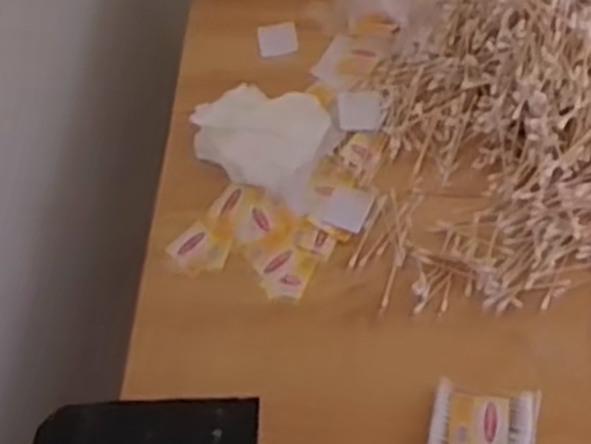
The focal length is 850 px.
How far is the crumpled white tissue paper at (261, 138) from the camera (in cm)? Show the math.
Endpoints: (189, 120), (332, 120)
Real span ≈ 13.2 cm
Span in the image = 332 - 189 = 143 px
Depth = focal length · real span / span in the image = 850 · 13.2 / 143 = 78.5 cm
